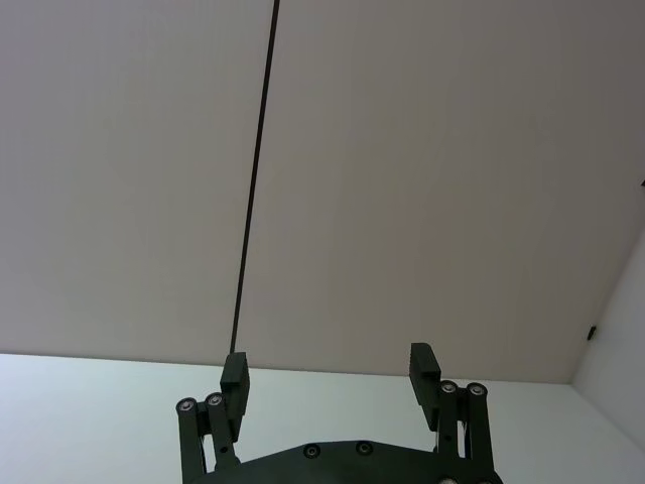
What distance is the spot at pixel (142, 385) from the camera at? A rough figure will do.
364 millimetres
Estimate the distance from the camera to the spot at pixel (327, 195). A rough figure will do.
355 millimetres
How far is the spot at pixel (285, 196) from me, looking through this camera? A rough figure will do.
351 millimetres
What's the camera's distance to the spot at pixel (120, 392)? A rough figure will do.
351 millimetres
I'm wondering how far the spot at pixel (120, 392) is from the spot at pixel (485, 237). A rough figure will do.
370 millimetres
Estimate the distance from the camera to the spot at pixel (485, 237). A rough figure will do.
389 millimetres
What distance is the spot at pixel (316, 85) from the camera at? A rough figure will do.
322 millimetres
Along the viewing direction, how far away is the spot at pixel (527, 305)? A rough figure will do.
425 millimetres
